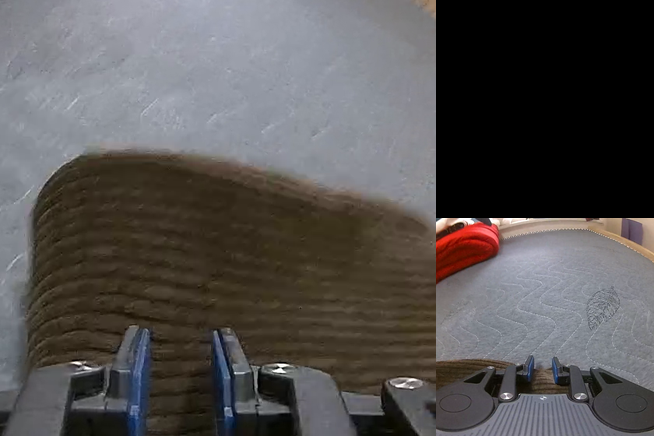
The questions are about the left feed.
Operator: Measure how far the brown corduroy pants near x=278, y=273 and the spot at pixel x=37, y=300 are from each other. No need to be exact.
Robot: 88 mm.
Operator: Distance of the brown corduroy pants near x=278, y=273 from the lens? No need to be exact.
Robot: 215 mm.
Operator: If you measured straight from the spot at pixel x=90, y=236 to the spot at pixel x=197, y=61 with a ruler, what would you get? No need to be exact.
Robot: 359 mm.
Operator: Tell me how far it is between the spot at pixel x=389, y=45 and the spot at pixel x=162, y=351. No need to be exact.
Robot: 807 mm.
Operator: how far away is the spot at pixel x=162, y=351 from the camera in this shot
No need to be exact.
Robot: 174 mm.
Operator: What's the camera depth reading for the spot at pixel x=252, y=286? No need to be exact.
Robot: 206 mm.
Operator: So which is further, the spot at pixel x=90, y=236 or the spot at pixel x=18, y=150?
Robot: The spot at pixel x=18, y=150.
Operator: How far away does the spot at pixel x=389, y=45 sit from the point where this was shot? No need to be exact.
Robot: 859 mm.
